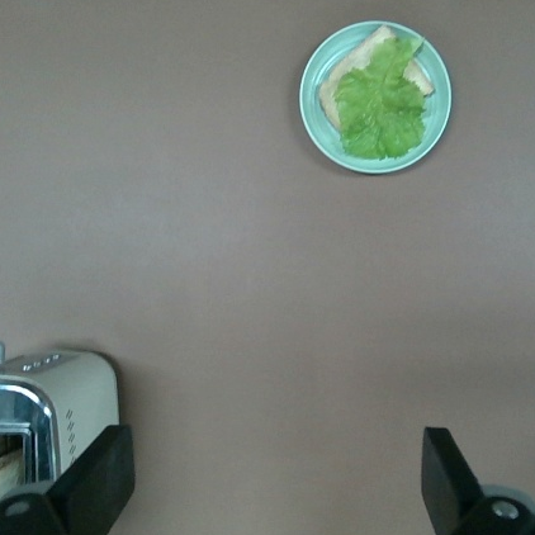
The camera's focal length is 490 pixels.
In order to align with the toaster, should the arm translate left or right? My answer: left.
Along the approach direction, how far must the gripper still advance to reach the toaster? Roughly 33.5 cm.
